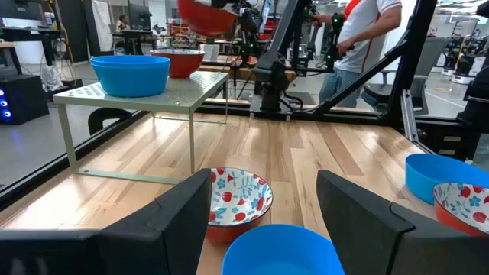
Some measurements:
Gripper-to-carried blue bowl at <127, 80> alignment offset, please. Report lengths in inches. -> 7.2 left, 0.6 up
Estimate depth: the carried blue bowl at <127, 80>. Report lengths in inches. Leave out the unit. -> 14.1
